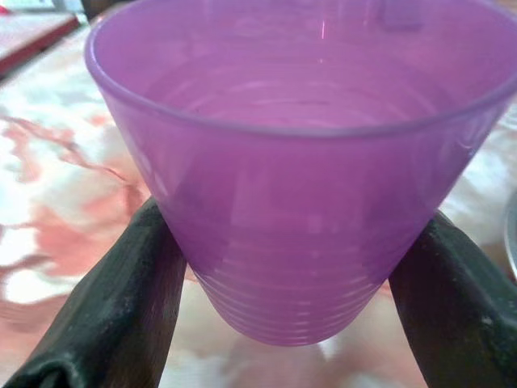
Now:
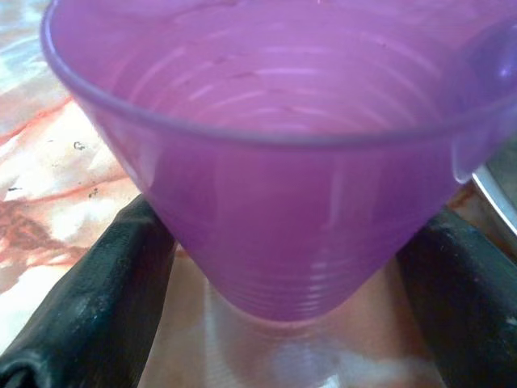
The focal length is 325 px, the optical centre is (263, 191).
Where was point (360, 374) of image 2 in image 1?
out of view
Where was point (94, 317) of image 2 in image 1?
on the gripper
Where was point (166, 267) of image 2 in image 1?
on the gripper
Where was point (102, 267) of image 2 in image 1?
on the gripper
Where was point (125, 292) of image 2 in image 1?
on the gripper
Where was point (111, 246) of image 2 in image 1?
on the gripper
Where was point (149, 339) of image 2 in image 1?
on the gripper
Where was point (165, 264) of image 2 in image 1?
on the gripper
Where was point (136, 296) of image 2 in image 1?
on the gripper
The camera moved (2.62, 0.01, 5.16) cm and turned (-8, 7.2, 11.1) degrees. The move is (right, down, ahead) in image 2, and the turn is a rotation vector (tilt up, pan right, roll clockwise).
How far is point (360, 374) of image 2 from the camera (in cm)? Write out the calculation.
In image 1: out of view, so can't triangulate
Depth ~ 8.4 cm
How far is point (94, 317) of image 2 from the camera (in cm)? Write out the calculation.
In image 1: it moves with the camera, so can't triangulate
Depth ~ 5.4 cm
